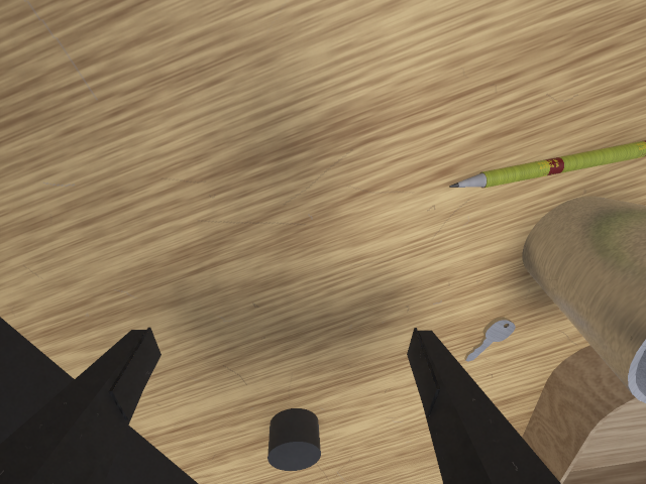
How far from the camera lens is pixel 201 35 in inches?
4.71

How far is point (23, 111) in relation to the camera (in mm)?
126

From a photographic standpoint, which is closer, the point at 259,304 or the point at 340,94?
the point at 340,94

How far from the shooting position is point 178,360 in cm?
20.1

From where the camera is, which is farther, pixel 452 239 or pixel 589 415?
pixel 589 415

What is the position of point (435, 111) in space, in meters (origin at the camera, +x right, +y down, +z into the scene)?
(0.053, -0.062, 0.141)

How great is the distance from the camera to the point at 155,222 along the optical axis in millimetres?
154

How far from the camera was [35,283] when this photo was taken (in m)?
0.16

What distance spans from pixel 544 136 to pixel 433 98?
2.52 inches

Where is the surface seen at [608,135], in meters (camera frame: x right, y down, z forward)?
(0.148, -0.055, 0.154)

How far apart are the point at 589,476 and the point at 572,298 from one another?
330 millimetres

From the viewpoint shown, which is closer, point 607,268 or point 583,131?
point 607,268

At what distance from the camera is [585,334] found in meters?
0.14

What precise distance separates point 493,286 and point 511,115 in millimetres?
106

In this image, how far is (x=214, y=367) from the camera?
20.7cm

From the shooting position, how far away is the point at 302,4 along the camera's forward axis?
118 mm

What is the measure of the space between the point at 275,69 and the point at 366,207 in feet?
0.26

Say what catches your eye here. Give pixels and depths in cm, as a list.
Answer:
- pen (555, 165): 15.1 cm
- cup (598, 277): 13.1 cm
- cap (294, 440): 21.4 cm
- key (492, 335): 21.2 cm
